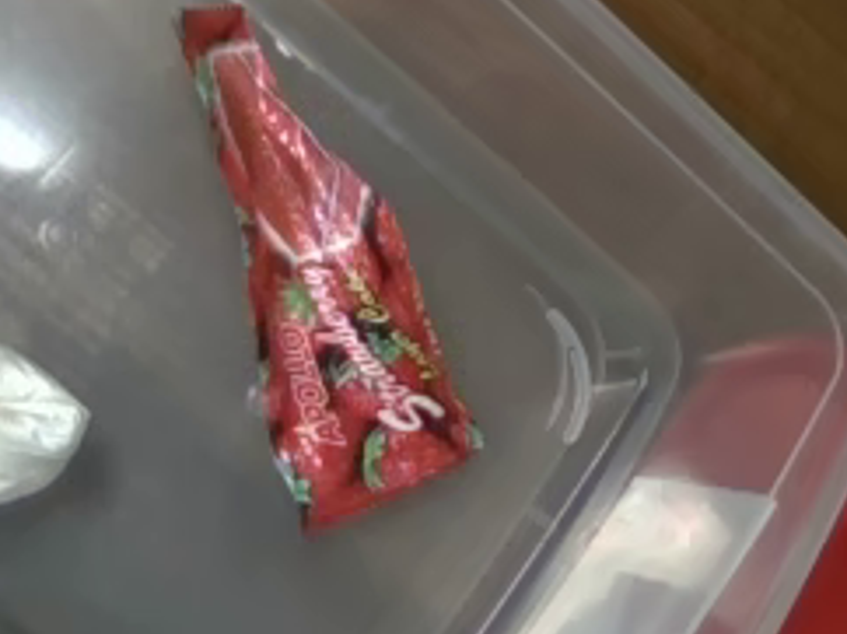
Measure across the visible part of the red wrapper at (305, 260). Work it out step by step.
Real size ≈ 13.6 cm
Edges: (209, 7), (395, 495)
Apparent size = √((395 - 209)² + (495 - 7)²) = 522 px
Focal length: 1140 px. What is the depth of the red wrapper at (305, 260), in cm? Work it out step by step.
Distance = focal length × real size / apparent size = 1140 × 13.6 / 522 = 29.7 cm
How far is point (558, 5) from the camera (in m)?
0.24
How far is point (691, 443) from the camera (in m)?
0.30
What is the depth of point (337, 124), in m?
0.32
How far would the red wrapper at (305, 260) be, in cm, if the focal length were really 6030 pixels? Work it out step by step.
Distance = focal length × real size / apparent size = 6030 × 13.6 / 522 = 157.1 cm
